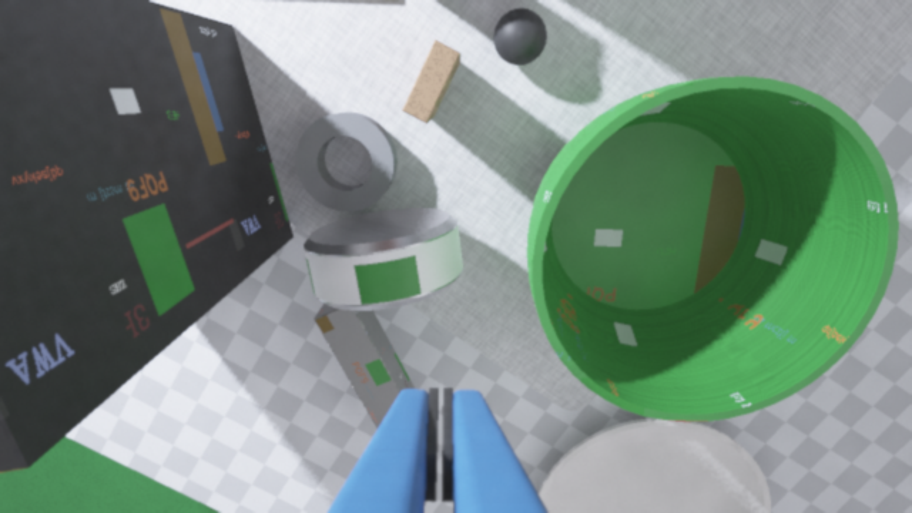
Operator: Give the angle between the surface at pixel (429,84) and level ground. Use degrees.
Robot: 0
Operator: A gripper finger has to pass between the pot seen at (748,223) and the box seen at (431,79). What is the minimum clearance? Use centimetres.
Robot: 6
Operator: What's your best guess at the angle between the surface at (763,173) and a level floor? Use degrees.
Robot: 68
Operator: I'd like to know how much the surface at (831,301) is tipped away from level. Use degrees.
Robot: 87
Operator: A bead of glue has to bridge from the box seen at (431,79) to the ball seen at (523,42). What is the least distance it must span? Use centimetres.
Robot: 2
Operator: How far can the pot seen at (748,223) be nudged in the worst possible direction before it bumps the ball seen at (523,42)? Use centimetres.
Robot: 5
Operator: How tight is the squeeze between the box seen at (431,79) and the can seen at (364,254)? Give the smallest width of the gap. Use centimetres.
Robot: 5
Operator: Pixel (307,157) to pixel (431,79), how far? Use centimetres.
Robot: 10
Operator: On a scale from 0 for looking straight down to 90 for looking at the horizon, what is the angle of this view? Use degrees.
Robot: 17
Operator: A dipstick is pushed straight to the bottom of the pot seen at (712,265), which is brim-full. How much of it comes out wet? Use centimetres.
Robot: 9
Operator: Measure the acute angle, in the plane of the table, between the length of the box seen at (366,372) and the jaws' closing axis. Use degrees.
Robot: 64
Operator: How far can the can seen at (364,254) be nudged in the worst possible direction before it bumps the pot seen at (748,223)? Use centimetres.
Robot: 4
